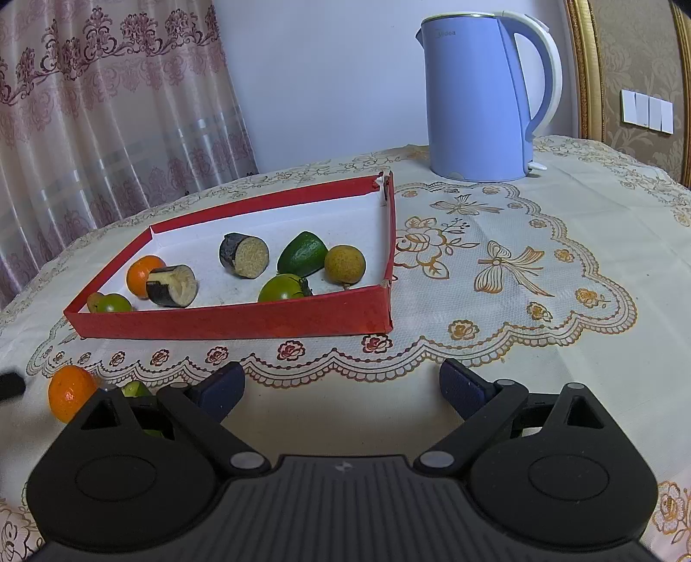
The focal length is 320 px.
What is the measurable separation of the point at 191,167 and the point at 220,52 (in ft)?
1.648

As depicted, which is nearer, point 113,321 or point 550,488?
point 550,488

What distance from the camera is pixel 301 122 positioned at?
3.497ft

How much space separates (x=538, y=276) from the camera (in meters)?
0.198

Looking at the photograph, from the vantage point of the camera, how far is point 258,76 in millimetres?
1008

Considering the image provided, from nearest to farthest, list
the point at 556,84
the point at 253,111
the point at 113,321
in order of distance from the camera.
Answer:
the point at 113,321 < the point at 556,84 < the point at 253,111

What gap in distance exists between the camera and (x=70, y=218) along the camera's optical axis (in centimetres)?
69.8

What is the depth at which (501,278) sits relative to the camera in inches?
8.07

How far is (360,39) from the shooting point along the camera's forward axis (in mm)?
796

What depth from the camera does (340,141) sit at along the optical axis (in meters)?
1.057

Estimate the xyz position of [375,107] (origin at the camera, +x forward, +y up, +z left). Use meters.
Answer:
(0.932, 0.584, -0.108)

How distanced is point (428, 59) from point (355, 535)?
18.02 inches

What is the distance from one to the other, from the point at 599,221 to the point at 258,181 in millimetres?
524

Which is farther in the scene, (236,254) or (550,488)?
(236,254)

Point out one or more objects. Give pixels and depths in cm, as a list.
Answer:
- red tray [242,322]: 19.0 cm
- blue kettle [479,99]: 31.4 cm

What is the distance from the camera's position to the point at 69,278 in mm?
402

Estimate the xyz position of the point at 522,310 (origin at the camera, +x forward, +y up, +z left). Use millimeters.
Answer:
(176, -14, -111)

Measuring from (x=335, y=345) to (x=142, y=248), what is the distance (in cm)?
30.9
